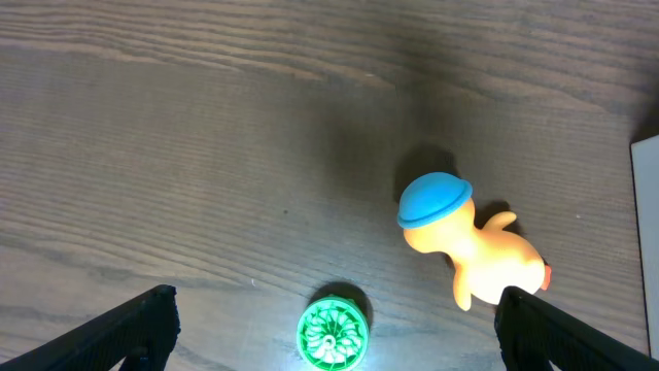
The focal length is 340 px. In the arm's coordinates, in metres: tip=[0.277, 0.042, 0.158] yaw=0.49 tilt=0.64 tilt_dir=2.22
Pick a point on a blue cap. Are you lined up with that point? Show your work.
Blue cap: pixel (438, 194)
Going straight down, the gripper lands at: (356, 266)
Error right in the picture ≈ 0.055 m
Error up in the picture ≈ 0.048 m
Picture right, in the arm's axes = (cos(yaw), sin(yaw)) = (cos(0.49), sin(0.49)) = (0.882, 0.471)
Picture up, in the arm's axes = (-sin(yaw), cos(yaw)) = (-0.471, 0.882)
Move = error right × picture right + error up × picture up = 0.055 × (0.882, 0.471) + 0.048 × (-0.471, 0.882) = (0.026, 0.068) m
Target = tip + move = (0.277, 0.042) + (0.026, 0.068) = (0.303, 0.110) m
Length of the move = √(0.026² + 0.068²) = 0.073 m
Lined up (within 0.02 m)? 0.073 ≥ 0.02, so no
